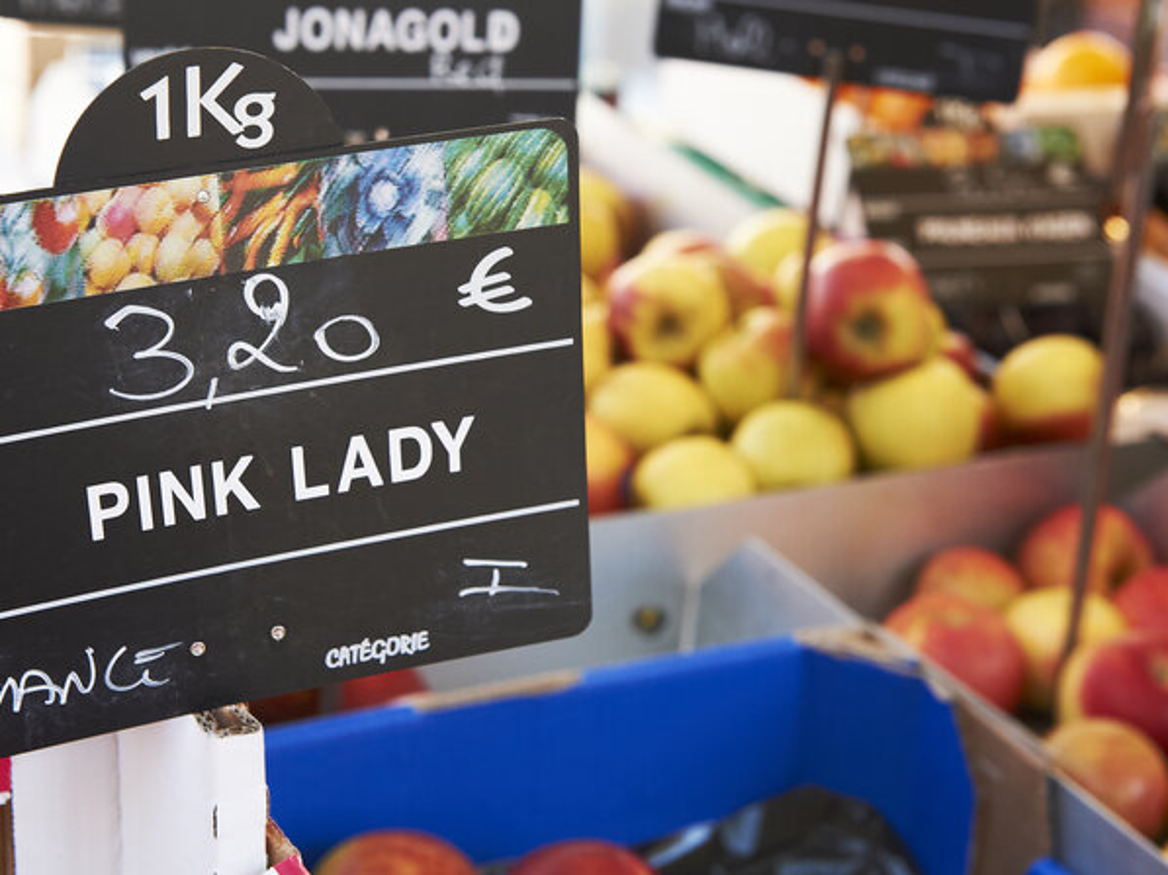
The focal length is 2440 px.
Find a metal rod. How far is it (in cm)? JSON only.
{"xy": [812, 224], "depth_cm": 151.3}
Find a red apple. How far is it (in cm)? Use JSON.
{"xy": [1143, 693], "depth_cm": 127.8}
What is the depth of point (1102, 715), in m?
1.285
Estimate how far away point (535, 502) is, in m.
0.884
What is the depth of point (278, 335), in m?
0.840
